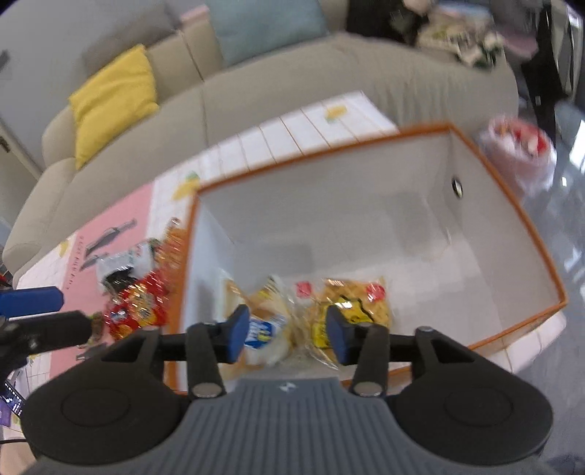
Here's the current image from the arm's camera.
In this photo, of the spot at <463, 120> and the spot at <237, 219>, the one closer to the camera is the spot at <237, 219>.
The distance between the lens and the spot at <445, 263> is two hundred sixty-nine millimetres.
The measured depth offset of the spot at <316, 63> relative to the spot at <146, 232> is one hundred ninety-eight millimetres.
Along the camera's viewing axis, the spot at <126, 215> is five hundred twenty millimetres out.
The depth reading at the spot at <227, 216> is three hundred twelve millimetres.
